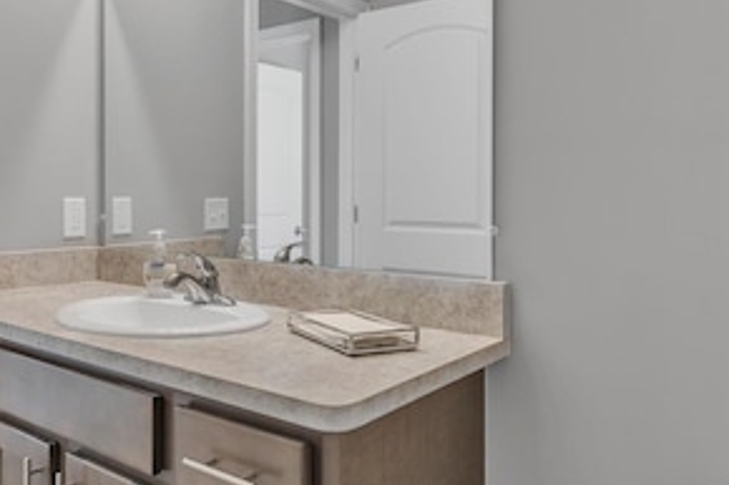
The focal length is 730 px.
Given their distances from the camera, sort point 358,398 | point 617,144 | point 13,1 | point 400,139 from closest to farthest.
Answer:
point 358,398 < point 617,144 < point 400,139 < point 13,1

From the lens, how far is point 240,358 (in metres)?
1.18

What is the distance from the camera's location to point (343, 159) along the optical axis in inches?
62.6

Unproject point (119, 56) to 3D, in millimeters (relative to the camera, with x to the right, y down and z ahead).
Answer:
(-710, -537, 1984)

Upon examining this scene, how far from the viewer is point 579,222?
131cm

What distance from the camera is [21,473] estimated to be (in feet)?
4.53

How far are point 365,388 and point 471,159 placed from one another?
0.55 meters

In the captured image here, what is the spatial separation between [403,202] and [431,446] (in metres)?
0.49

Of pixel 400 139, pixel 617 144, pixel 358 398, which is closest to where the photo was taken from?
pixel 358 398

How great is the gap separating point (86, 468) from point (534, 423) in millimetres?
794

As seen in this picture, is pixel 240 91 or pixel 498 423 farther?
pixel 240 91

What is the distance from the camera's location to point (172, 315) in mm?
1591

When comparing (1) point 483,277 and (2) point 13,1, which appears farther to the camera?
(2) point 13,1

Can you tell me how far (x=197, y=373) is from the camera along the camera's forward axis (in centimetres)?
107

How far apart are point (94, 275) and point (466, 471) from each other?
3.98 ft

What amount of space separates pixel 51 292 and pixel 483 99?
1.19 m

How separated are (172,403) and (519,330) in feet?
2.06

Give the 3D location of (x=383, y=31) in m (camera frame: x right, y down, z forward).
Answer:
(0.03, -0.44, 1.50)

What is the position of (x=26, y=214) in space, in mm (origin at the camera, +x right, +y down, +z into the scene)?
(-919, -73, 1852)

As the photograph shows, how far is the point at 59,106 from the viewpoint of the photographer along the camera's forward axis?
6.30 ft

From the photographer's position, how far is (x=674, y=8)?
120 cm

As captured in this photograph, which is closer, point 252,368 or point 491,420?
point 252,368

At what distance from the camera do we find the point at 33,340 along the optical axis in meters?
1.31
